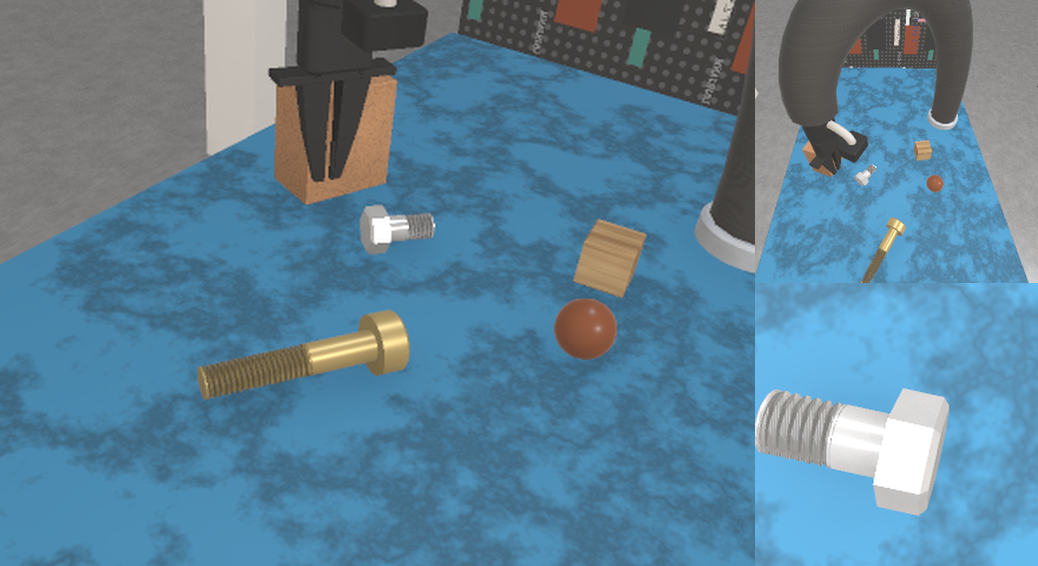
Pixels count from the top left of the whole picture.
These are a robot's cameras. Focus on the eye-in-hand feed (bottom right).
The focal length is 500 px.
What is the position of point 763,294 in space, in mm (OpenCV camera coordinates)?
(-43, -43, 171)

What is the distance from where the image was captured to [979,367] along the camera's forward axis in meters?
0.161

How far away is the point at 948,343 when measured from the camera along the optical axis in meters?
0.162

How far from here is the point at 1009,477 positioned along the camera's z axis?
0.160 m

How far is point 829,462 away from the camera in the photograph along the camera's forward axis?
147 millimetres

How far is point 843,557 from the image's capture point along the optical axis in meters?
0.169

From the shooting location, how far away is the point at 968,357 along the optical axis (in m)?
0.161

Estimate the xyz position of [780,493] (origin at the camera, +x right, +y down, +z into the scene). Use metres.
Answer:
(-0.038, 0.023, 0.172)

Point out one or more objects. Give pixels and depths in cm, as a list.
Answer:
- bolt [862,441]: 14.1 cm

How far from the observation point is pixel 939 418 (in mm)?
138

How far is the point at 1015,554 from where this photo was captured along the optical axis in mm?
160
